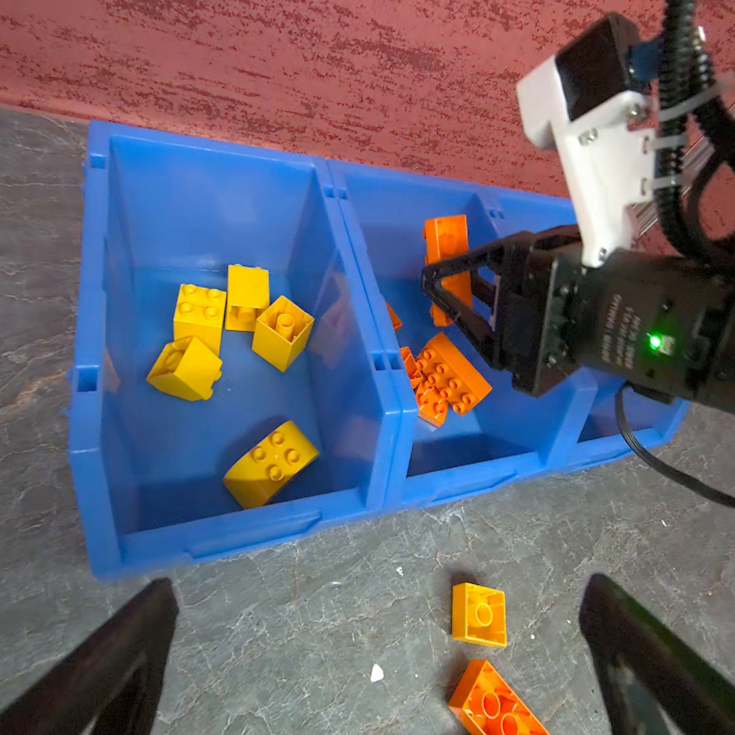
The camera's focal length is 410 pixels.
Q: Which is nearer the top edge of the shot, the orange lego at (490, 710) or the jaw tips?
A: the jaw tips
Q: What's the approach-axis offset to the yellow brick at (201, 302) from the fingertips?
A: around 22.7 cm
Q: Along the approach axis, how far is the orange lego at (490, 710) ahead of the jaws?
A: around 7.9 cm
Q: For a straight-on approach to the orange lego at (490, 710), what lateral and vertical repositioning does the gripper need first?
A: 7.3 cm to the right / 21.1 cm down
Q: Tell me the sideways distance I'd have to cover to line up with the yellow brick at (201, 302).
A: 12.4 cm to the left
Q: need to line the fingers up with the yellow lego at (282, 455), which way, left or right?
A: left
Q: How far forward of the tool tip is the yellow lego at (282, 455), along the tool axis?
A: around 16.9 cm
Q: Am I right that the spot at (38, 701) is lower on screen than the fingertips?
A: yes
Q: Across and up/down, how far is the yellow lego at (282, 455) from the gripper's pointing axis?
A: 6.3 cm to the left / 9.3 cm down
